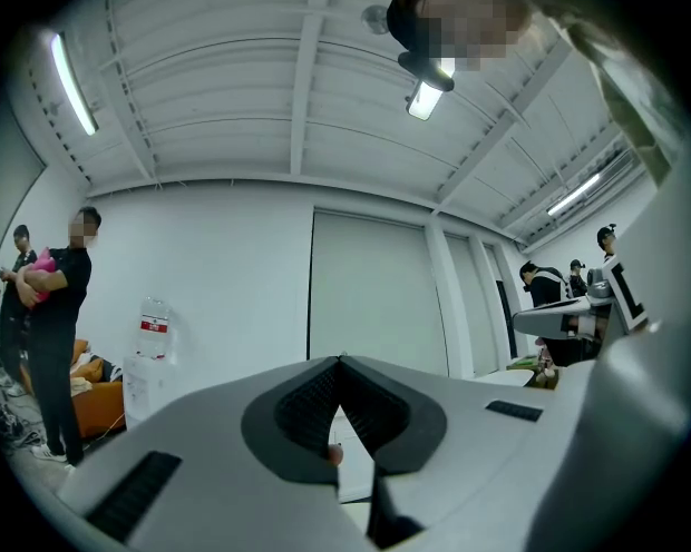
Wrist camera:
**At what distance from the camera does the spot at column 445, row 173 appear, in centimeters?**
about 165.4 cm

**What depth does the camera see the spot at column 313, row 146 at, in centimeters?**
about 136.8 cm

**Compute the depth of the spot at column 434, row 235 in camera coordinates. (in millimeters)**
about 1999 mm

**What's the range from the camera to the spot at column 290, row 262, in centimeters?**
about 138.5 cm

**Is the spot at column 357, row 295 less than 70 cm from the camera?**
no

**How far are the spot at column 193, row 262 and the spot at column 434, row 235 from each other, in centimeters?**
about 262.7 cm

